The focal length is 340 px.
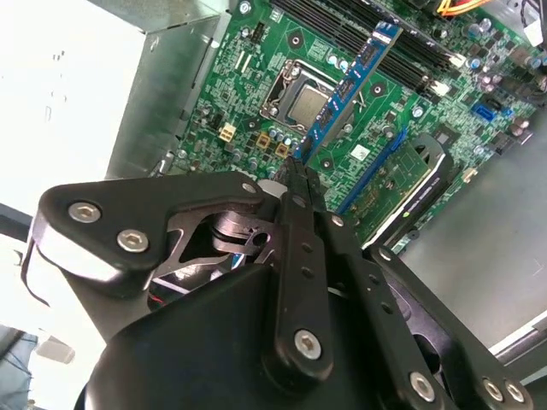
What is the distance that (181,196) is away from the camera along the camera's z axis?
96 millimetres

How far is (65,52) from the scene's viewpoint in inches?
5.22

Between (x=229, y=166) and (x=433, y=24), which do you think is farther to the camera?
(x=229, y=166)

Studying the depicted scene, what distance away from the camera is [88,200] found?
0.258 feet

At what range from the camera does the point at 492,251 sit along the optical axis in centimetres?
25.0

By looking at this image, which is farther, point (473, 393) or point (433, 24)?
point (433, 24)

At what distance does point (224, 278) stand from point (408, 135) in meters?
0.251

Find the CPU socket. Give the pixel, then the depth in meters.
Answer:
[301, 105], 0.274 meters

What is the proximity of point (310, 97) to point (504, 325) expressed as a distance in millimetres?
204

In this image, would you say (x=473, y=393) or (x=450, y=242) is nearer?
(x=473, y=393)

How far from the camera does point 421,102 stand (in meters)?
0.272

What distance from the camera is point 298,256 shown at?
3.55 inches

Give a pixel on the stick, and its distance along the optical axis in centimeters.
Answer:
(347, 84), 18.4 centimeters

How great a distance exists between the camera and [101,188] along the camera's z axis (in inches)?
3.31

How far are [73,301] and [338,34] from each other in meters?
0.245

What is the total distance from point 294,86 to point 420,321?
208mm

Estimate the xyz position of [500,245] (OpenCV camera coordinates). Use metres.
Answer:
(0.167, 0.032, 0.246)

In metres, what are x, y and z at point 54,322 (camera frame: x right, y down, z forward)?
(-0.052, 0.029, 0.079)

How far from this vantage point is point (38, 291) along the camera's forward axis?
80 millimetres
